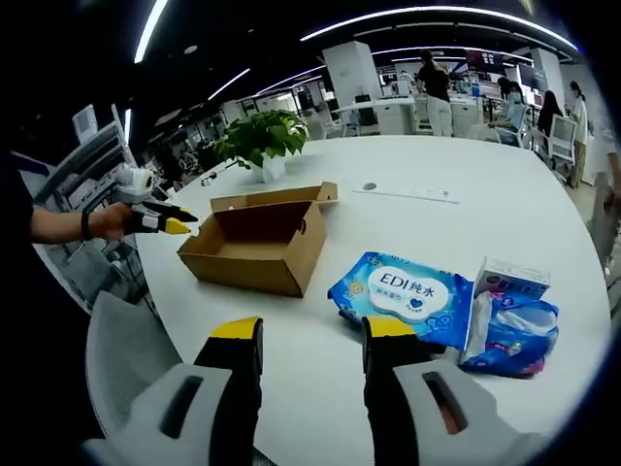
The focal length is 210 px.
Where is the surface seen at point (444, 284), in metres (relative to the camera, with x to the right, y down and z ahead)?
(0.172, 0.072, 0.216)

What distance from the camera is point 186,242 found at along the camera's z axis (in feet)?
1.342

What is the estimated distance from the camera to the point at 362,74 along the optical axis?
160.37 inches

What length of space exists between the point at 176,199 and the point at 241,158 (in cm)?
91.2

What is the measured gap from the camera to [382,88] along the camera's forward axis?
4278 millimetres

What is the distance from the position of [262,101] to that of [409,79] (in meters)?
4.224

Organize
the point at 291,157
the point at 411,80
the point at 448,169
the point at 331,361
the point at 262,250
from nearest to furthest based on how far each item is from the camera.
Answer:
the point at 331,361
the point at 262,250
the point at 448,169
the point at 291,157
the point at 411,80

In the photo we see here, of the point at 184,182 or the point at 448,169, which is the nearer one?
the point at 448,169

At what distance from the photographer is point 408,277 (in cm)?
24.6

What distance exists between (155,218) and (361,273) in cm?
36.3

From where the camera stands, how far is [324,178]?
686mm

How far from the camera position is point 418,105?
85.68 inches

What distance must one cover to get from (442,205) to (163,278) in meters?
0.776

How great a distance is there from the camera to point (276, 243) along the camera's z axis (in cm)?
45.5

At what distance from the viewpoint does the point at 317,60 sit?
435.7 centimetres

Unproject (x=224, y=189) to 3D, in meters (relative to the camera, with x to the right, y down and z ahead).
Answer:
(-0.442, -0.202, 0.965)

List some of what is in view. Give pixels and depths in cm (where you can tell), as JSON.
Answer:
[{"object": "grey chair", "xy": [126, 359]}, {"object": "wipes pack", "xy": [403, 291], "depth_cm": 22.8}, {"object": "small tissue box", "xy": [511, 280]}, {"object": "blue soft pack", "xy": [514, 334]}]

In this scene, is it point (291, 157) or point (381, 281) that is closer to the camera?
point (381, 281)
